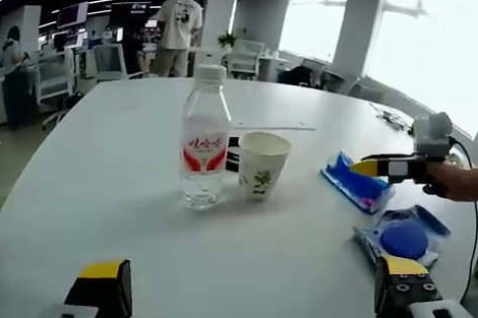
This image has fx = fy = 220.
The real-world length of the paper cup comes to approximately 97 millimeters.
Of the two, the white table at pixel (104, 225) and the blue packet, the farther is the blue packet.
The camera sees the paper cup at a depth of 267 millimeters.
